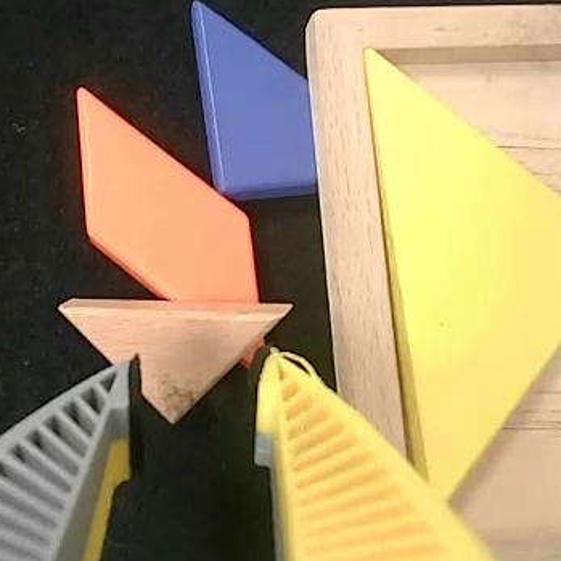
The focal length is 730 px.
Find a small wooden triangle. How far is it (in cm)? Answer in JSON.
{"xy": [176, 336], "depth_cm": 14.6}
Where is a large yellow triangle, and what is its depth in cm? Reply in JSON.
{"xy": [468, 264], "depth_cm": 15.2}
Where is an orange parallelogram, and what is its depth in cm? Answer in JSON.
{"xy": [164, 216], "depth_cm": 15.8}
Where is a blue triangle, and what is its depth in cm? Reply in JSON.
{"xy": [251, 111], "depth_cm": 16.5}
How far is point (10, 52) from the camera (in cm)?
17.5
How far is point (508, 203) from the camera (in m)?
0.154
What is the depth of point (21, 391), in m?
0.155
